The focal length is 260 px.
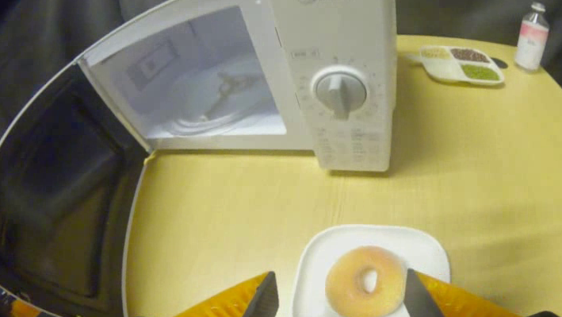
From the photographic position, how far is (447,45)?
1.458 ft

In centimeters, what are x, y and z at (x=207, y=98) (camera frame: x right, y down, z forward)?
(-13.0, -11.6, 41.3)

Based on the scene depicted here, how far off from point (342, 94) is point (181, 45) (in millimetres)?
374

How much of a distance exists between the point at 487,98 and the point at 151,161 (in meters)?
0.603

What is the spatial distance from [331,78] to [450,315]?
0.617ft

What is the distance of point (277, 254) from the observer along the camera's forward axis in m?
0.252

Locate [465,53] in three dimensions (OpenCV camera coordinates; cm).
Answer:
(36.1, -25.9, 38.0)

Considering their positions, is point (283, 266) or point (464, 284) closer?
point (464, 284)

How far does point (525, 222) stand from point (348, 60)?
25.9cm

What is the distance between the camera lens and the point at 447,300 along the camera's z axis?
83 mm

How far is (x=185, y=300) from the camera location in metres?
0.244

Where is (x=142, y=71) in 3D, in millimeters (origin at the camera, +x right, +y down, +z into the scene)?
(-263, -179, 389)

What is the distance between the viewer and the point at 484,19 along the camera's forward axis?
377 millimetres

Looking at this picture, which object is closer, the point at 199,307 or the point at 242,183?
the point at 199,307

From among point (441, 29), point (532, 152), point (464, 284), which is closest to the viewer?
point (464, 284)

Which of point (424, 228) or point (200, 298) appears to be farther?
point (200, 298)

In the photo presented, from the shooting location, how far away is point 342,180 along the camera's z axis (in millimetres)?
289

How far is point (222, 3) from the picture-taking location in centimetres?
17.9

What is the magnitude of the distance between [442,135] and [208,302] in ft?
1.072

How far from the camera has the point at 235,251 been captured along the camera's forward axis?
0.888 feet

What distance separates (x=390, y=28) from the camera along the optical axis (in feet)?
0.460

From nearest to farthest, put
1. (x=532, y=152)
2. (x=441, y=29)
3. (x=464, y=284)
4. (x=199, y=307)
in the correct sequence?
(x=199, y=307)
(x=464, y=284)
(x=532, y=152)
(x=441, y=29)

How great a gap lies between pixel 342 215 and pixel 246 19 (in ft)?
0.786
